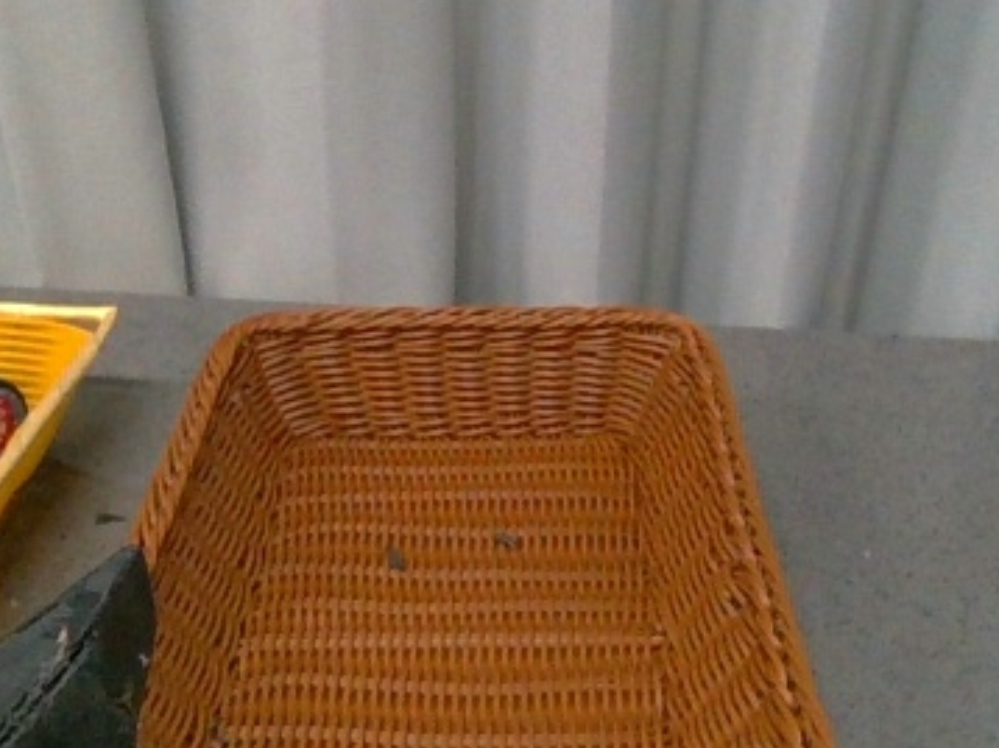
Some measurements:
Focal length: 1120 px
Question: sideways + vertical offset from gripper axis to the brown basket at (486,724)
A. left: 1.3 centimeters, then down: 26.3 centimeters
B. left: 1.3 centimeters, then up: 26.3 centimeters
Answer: A

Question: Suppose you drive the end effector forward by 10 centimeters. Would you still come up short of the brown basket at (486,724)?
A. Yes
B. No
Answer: A

